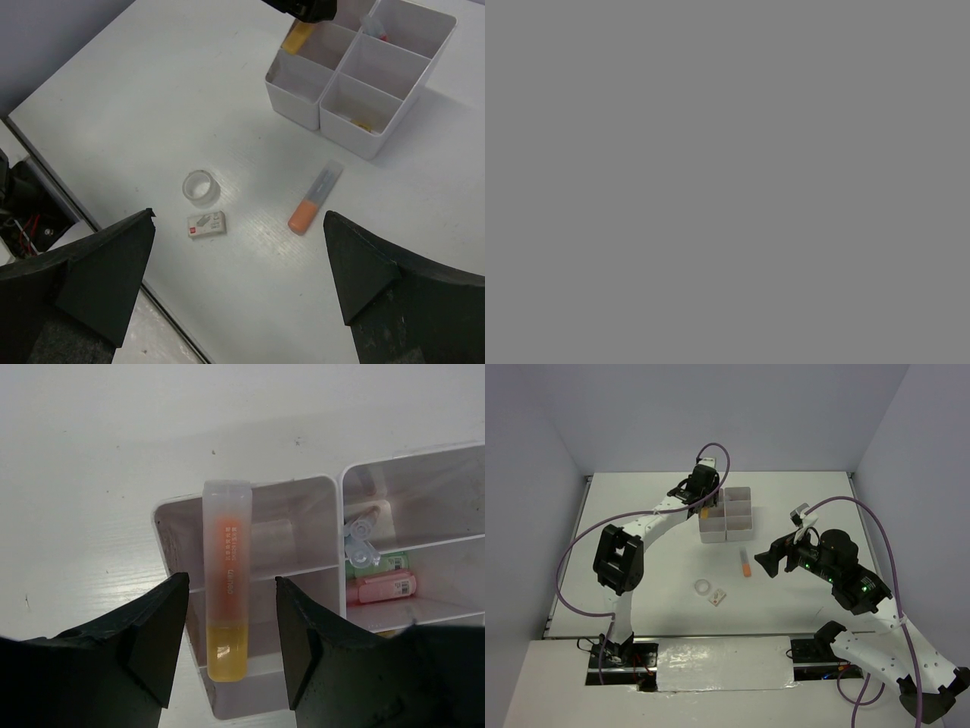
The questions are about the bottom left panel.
Input: What's the lateral misalignment of the yellow-orange highlighter at 226,591 relative to the jaws (metres)?
Output: Left by 0.002m
Input: what is distance of the yellow-orange highlighter at 226,591 to the camera
Report lengths in metres.
Output: 0.151m
